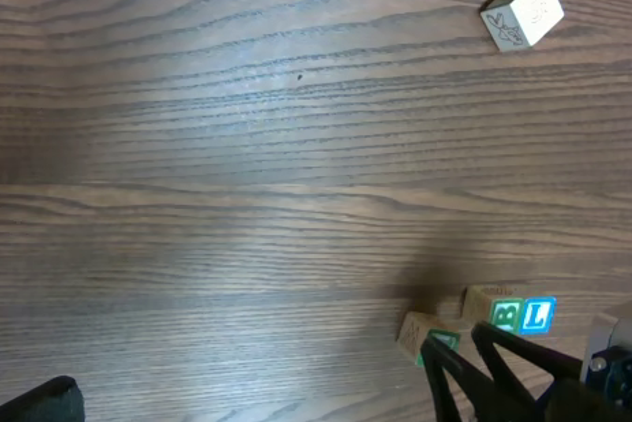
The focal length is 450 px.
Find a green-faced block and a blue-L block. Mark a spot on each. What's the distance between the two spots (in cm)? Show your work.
Green-faced block: at (507, 307), depth ≈ 32.9 cm
Blue-L block: at (538, 314), depth ≈ 33.7 cm
Difference in the image plane ≈ 2.9 cm
Depth difference = 33.7 − 32.9 = 0.8 cm
Straight-line distance = √(difference in the image plane² + depth difference²) = √(2.9² + 0.8²) = 3.0 cm
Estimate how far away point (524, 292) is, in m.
0.371
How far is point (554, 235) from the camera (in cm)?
36.2
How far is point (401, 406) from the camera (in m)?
0.367
